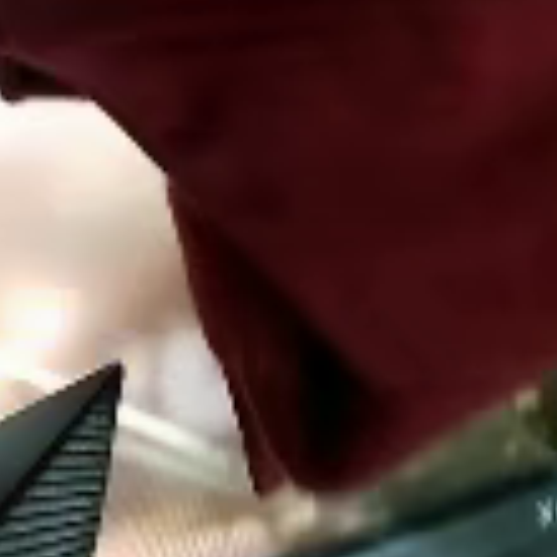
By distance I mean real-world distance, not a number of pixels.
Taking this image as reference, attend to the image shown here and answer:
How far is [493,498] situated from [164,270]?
4.13 inches

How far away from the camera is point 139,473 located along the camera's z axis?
9.03 inches

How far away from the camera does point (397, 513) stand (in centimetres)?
26.6

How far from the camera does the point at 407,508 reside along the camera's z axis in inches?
10.48

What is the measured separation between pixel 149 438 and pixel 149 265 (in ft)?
0.111

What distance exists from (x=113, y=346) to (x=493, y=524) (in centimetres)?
11.0

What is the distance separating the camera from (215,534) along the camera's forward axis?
0.243 meters

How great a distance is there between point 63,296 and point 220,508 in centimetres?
5.8

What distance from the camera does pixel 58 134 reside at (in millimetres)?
200

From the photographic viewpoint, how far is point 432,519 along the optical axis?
0.271 m

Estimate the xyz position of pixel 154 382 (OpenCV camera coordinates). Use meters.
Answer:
(-0.023, 0.019, 0.225)

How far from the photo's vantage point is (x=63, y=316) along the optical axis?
21.2 centimetres

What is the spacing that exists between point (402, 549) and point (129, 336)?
0.291ft

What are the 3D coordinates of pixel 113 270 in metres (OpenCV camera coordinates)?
(-0.029, -0.001, 0.214)

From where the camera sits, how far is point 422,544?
0.272 meters

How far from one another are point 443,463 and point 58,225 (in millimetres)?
107

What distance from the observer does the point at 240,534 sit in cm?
24.6

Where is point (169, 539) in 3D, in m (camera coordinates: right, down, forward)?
(-0.021, 0.050, 0.238)
